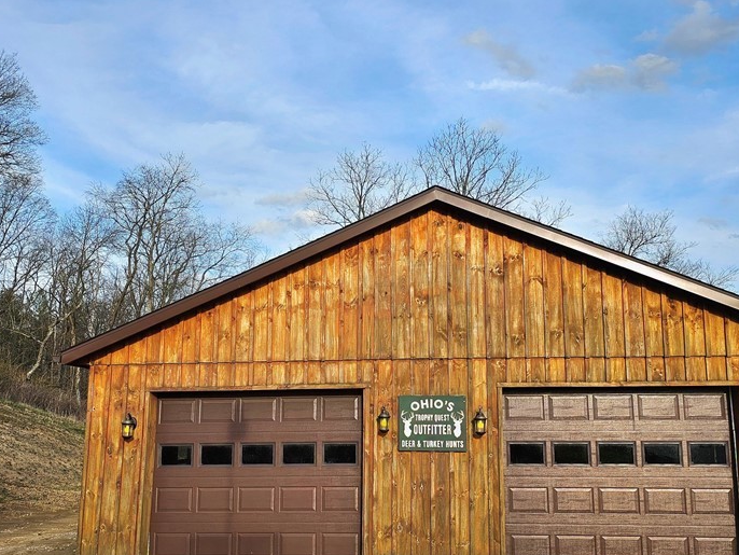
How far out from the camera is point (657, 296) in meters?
9.53

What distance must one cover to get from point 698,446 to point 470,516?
10.4 feet

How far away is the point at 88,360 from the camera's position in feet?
34.3

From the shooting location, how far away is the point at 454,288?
32.9 feet

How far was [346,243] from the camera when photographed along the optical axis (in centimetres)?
1035

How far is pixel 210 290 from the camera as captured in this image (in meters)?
10.2

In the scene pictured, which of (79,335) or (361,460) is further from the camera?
(79,335)

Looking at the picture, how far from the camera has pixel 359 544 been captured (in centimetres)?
946

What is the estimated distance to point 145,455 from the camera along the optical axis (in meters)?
10.0

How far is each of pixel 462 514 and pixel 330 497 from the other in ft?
6.03

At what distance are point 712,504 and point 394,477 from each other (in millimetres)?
4177

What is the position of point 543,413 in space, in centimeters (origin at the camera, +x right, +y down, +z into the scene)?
(238, 186, 953)

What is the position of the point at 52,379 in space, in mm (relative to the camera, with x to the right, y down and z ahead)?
(-17955, 5839, 40126)

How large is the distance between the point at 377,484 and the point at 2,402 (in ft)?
78.2

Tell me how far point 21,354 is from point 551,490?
38.3m

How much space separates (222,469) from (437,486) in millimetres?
3093

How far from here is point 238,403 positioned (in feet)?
33.4

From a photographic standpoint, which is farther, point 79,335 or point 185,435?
point 79,335

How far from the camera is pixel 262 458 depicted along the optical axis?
32.6 ft

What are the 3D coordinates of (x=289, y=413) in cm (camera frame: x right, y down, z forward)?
(-115, 195, 1004)
